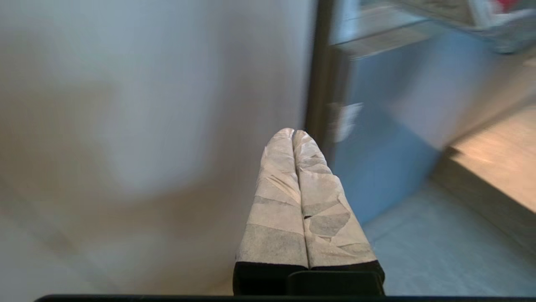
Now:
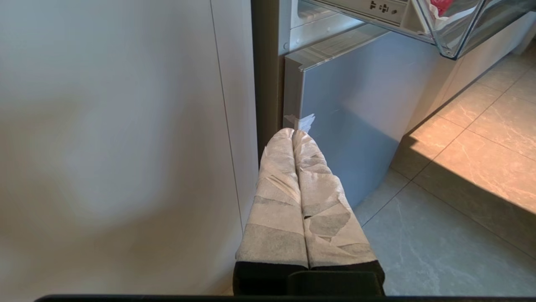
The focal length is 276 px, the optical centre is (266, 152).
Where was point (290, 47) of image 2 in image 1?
[342, 38]
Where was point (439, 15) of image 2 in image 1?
[501, 12]
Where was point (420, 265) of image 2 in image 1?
[448, 278]
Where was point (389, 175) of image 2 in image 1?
[425, 184]
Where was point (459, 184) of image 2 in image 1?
[503, 203]
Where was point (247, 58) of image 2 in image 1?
[301, 44]
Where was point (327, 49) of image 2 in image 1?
[379, 42]
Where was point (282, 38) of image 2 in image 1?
[336, 28]
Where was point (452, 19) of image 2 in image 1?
[514, 15]
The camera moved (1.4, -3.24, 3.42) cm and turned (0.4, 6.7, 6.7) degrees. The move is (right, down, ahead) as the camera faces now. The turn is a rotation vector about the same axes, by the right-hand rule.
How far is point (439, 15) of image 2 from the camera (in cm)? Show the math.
Match in image 1: (501, 12)
Lens distortion: small
Without the rotation = (501, 12) rotated by (-0.4, -6.7, -6.7) degrees = (434, 3)
Shift in y = 3 - 15 = -12 px
Pixels from centre = 3 - 152 = -149 px
Depth = (focal length * move down - pixels from centre * move ahead) / shift = (276 * (-3.24) - (-149) * 3.42) / (-12) = (-894.24 - (-509.58)) / (-12) = -384.66 / (-12) = 32.1 cm
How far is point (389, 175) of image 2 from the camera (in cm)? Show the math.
Match in image 1: (425, 184)
Lens distortion: small
Without the rotation = (425, 184) rotated by (-0.4, -6.7, -6.7) degrees = (387, 168)
Shift in y = 168 - 175 = -7 px, too small to triangulate
Depth by eye: about 127.3 cm
